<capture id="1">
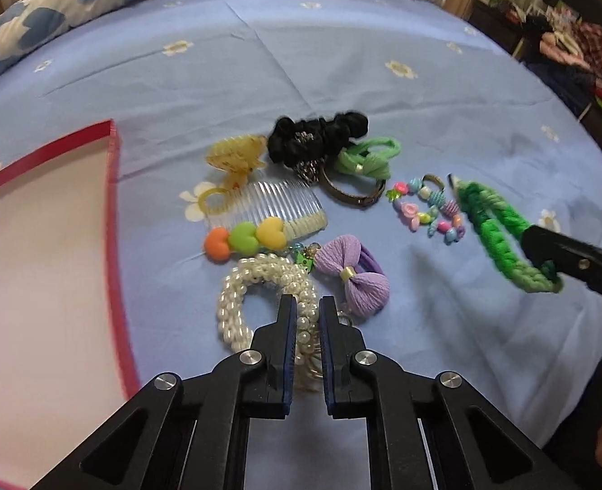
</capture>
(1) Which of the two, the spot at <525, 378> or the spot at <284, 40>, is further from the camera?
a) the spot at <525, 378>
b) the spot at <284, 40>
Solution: b) the spot at <284, 40>
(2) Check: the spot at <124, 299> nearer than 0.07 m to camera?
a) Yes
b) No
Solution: b) No
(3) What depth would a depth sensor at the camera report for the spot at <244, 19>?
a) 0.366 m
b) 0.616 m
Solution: a) 0.366 m
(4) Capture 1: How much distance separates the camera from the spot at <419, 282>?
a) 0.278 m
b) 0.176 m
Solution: b) 0.176 m
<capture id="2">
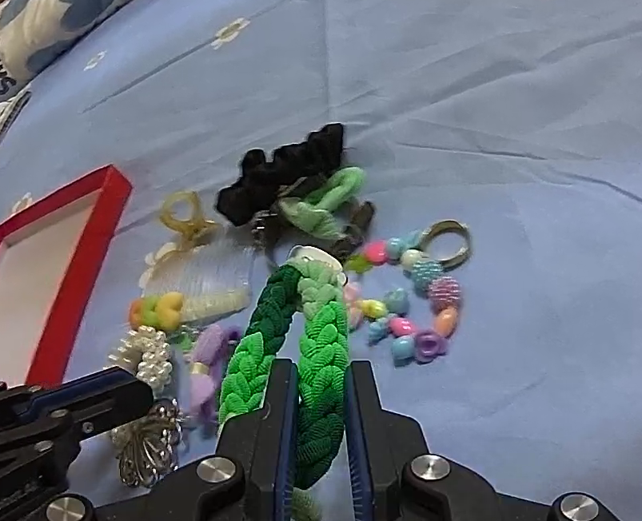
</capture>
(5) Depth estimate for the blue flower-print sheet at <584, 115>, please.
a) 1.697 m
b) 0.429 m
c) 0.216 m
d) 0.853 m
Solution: c) 0.216 m
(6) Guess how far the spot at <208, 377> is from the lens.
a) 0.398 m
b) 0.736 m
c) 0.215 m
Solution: c) 0.215 m
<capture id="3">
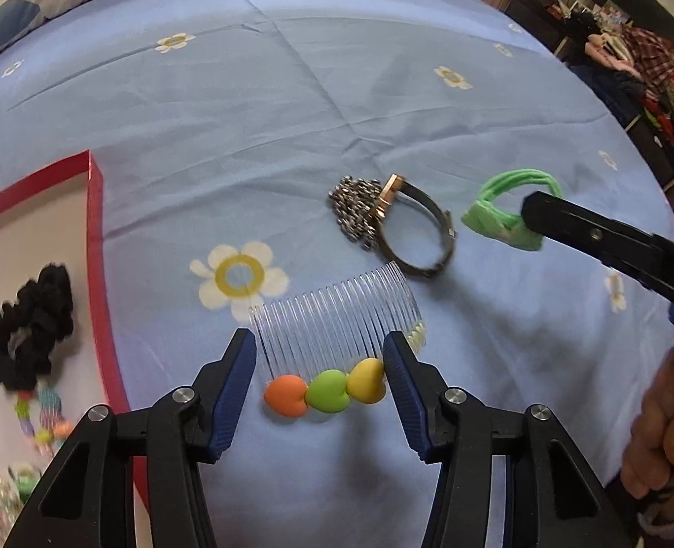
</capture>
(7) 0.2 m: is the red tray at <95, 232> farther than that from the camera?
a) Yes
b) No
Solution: b) No
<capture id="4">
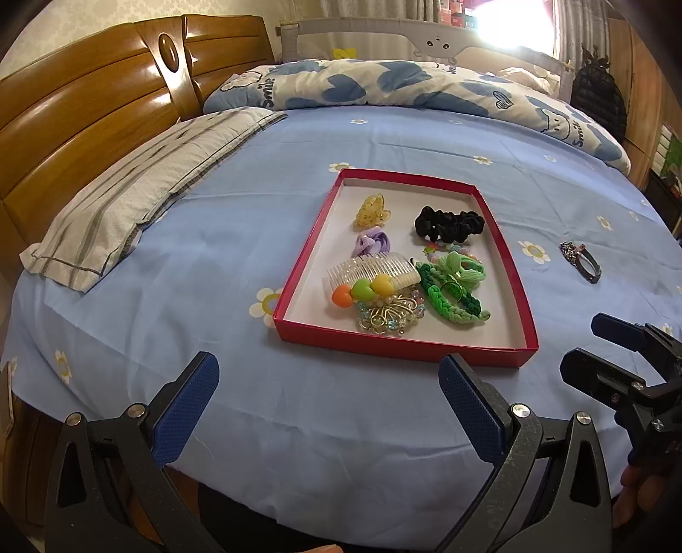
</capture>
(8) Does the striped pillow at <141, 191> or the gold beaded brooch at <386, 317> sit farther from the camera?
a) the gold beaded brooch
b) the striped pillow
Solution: b) the striped pillow
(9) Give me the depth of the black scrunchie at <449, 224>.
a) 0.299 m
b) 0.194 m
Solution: a) 0.299 m
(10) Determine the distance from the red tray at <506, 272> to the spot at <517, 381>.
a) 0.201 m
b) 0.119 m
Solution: b) 0.119 m
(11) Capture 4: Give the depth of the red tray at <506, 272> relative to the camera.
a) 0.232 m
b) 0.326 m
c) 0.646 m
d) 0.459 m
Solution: a) 0.232 m
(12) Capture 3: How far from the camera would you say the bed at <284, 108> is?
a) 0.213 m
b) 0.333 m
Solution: a) 0.213 m
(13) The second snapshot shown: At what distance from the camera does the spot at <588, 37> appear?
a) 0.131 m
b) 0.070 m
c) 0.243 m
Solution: c) 0.243 m
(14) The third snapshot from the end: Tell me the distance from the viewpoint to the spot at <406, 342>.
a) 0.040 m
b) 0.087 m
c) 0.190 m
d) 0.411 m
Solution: c) 0.190 m
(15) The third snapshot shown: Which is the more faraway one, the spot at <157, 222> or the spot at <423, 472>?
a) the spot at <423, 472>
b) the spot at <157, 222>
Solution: b) the spot at <157, 222>
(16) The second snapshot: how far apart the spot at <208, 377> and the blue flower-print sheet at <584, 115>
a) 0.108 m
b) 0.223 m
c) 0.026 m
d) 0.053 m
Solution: b) 0.223 m
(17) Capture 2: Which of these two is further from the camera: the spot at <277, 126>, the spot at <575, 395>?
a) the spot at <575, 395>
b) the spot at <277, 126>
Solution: b) the spot at <277, 126>
